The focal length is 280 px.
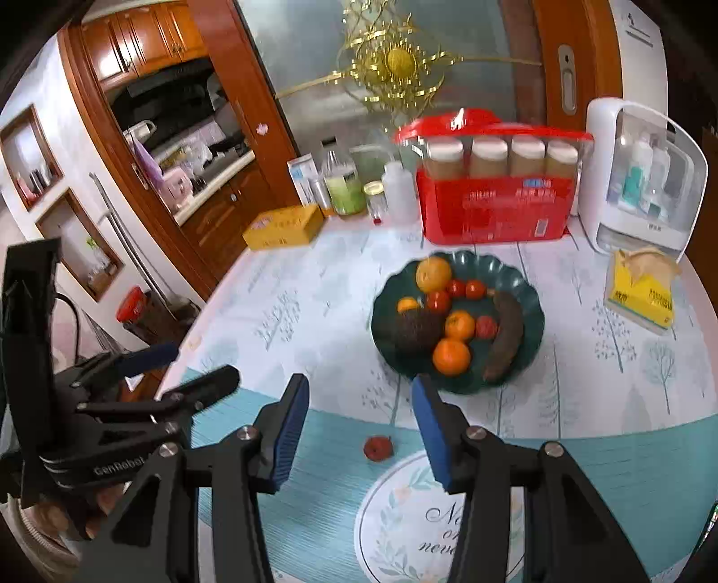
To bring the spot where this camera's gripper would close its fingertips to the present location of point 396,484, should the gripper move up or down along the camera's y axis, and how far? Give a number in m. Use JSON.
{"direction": "down", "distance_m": 0.157}

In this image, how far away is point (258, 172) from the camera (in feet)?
5.18

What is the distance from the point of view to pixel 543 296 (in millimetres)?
351

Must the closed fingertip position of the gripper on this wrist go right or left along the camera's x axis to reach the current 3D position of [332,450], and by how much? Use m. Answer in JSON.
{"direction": "left", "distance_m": 0.034}

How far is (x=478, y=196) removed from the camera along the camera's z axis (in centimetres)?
36.2

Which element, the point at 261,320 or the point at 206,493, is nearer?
the point at 206,493

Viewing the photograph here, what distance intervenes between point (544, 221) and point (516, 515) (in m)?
0.44

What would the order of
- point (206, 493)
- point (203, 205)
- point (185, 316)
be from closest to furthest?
point (206, 493), point (203, 205), point (185, 316)

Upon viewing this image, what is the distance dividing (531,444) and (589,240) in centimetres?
41.3

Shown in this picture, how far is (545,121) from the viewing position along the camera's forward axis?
372 mm

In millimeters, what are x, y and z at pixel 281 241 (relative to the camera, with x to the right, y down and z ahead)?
(-179, -152, 593)

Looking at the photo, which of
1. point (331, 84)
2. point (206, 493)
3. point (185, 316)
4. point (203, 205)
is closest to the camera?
point (206, 493)

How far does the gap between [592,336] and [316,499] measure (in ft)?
1.39

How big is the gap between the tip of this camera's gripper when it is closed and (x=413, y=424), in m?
0.20

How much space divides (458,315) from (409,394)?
11.6 cm

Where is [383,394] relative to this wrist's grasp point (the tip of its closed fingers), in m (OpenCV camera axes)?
(0.029, 0.071, 0.201)

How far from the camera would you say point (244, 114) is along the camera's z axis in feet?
1.69

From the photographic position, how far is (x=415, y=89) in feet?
1.37

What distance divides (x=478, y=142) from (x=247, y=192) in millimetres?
1563

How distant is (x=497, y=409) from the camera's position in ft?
0.91

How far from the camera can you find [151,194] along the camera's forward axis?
2.782 ft

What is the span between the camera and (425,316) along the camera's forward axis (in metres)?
0.32

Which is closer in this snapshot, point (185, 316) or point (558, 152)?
point (558, 152)

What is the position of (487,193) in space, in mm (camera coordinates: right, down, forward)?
(192, -172, 355)

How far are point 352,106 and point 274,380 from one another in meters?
0.58

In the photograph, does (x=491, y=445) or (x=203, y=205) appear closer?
(x=491, y=445)

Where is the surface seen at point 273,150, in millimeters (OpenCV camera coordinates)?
(-222, -403, 593)
